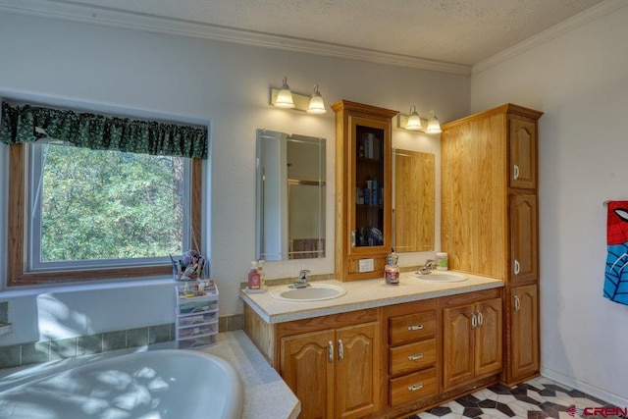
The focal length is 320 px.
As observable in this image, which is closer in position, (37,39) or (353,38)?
(37,39)

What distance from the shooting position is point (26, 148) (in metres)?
1.78

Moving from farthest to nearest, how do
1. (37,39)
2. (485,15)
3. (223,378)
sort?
(485,15)
(37,39)
(223,378)

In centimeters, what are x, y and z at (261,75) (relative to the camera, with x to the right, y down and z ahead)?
(-36, -93, 220)

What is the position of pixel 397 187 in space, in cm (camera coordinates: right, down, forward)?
(70, -18, 265)

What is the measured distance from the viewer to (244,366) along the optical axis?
5.27 ft

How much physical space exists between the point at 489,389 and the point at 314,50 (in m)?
2.76

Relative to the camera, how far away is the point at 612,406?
6.71 feet

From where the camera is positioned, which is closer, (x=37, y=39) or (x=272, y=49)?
(x=37, y=39)

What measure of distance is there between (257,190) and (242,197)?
11 centimetres

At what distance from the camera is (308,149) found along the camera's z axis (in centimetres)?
233

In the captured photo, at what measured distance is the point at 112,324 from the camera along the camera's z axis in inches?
70.2

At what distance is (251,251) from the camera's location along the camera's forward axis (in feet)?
7.02

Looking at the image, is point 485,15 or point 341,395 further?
point 485,15

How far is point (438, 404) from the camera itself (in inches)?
82.9

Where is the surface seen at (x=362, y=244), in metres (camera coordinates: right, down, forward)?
(0.36, 0.26, 2.39)

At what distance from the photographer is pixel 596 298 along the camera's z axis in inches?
85.0

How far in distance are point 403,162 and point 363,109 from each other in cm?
64

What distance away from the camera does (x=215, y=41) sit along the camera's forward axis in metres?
2.09

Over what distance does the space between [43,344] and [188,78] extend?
1679mm

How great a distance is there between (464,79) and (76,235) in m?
3.34

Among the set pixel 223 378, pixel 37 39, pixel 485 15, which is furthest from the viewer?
pixel 485 15

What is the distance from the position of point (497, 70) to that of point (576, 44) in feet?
1.90
